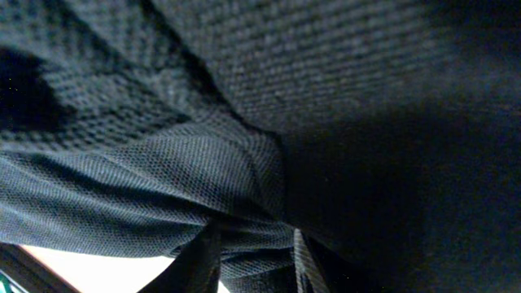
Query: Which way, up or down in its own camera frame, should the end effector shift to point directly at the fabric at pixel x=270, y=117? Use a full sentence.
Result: In this camera frame, the fingers aim at the fabric at pixel x=270, y=117 once they move up.
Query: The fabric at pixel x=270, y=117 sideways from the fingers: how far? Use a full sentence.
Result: Taken left-right from the claw, the fabric at pixel x=270, y=117 is located 0.004 m right.
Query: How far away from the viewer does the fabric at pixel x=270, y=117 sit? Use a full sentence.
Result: In this image, the depth of the fabric at pixel x=270, y=117 is roughly 0.076 m.
